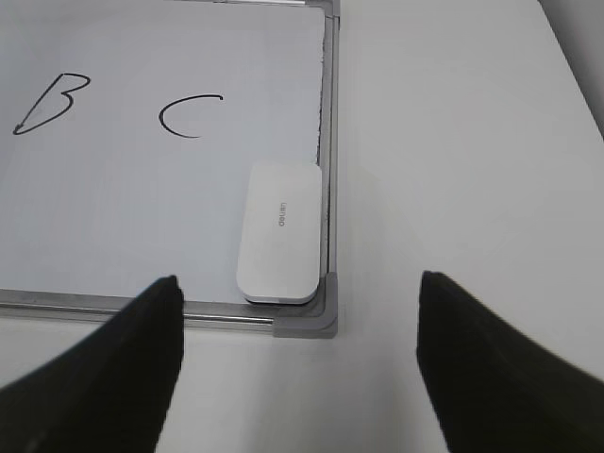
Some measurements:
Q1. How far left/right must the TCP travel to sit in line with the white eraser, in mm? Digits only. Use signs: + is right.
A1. -11

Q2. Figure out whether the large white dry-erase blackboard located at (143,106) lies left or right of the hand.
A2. left

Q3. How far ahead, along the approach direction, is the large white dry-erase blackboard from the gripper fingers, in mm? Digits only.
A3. 385

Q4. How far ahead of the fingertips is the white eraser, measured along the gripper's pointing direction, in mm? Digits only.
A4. 201

